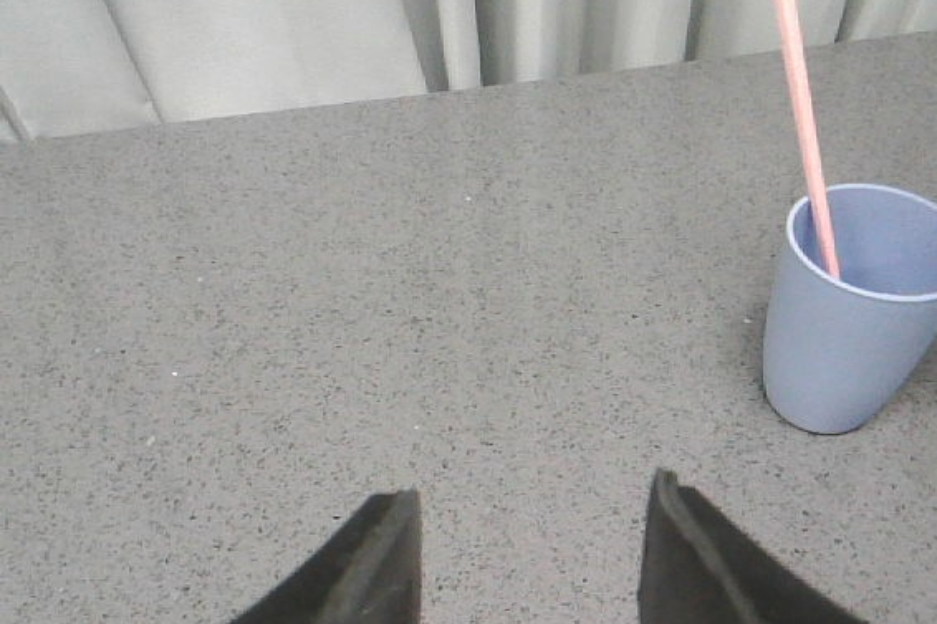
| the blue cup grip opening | 7.2 centimetres |
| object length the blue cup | 11.7 centimetres |
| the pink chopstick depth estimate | 33.0 centimetres |
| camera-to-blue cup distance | 34.1 centimetres |
